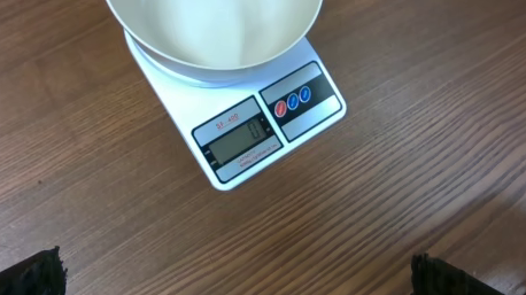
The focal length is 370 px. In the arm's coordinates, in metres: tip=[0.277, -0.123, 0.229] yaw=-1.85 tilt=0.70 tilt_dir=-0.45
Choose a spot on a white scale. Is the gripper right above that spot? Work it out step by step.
White scale: pixel (246, 122)
Spot straight below the gripper: (203, 239)
Gap right in the image ≈ 0.034 m
Gap up in the image ≈ 0.104 m
Image right, in the arm's axes = (cos(yaw), sin(yaw)) = (cos(-1.85), sin(-1.85)) = (-0.276, -0.961)
Image up, in the arm's axes = (-sin(yaw), cos(yaw)) = (0.961, -0.276)
Move = gap right × image right + gap up × image up = 0.034 × (-0.276, -0.961) + 0.104 × (0.961, -0.276) = (0.091, -0.061) m
Target = tip + move = (0.277, -0.123) + (0.091, -0.061) = (0.368, -0.184) m
Distance to move = √(0.091² + (-0.061)²) = 0.110 m
Lined up (within 0.02 m)? 0.110 ≥ 0.02, so no
